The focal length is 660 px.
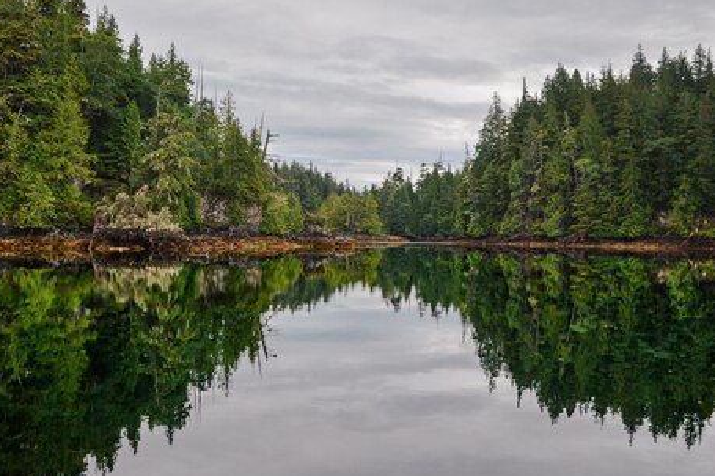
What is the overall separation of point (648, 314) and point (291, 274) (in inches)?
944

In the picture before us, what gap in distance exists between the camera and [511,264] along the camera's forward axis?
52.0 meters

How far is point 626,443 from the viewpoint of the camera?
9.36 metres

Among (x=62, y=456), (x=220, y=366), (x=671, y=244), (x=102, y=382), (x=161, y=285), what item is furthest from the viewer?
(x=671, y=244)

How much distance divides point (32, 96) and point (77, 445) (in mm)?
56223

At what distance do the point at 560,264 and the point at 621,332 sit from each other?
111 feet

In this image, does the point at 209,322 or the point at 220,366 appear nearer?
the point at 220,366

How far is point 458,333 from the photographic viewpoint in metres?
20.0

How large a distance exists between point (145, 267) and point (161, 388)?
3071 centimetres

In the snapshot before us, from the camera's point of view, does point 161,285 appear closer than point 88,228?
Yes

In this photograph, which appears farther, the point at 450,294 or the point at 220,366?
the point at 450,294

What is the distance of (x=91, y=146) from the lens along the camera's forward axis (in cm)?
6622

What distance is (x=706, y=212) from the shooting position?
77930 mm

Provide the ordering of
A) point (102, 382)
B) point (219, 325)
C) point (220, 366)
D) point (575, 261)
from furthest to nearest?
point (575, 261) → point (219, 325) → point (220, 366) → point (102, 382)

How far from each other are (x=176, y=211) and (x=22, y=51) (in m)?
19.1

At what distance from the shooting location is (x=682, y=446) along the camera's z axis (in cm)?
923

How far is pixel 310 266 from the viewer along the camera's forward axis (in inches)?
2025

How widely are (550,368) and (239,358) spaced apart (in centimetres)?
682

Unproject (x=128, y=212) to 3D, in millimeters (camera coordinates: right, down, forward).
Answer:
(-19813, -2158, 57196)

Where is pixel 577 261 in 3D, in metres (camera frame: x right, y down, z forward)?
(18.70, 2.02, 56.75)

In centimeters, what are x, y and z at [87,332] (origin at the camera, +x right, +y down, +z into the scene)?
(-685, 239, 1674)

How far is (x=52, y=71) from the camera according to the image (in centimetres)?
6072

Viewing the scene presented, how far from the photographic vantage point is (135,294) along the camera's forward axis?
83.1 feet
